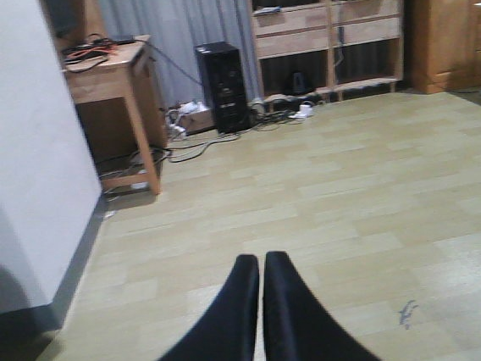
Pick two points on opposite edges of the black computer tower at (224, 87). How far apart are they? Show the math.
Actual size ≈ 67.4 cm
Edges: (215, 42), (233, 132)
Size in pixels = √((233 − 215)² + (132 − 42)²) = 92 px
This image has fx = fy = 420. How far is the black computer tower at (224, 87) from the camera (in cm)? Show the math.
Depth = focal length × actual size ÷ size in pixels = 420 × 67.4 ÷ 92 = 307.7 cm
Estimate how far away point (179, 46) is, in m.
3.467
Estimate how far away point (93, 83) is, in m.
2.030
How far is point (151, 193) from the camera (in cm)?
234.2
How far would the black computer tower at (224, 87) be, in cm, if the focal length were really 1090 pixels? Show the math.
Depth = focal length × actual size ÷ size in pixels = 1090 × 67.4 ÷ 92 = 798.5 cm
